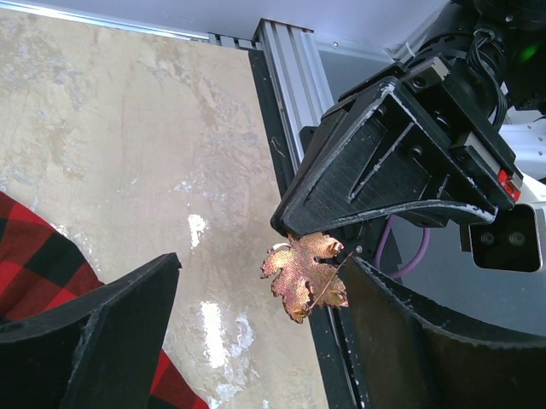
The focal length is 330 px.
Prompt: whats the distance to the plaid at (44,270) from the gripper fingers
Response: ~23.8 centimetres

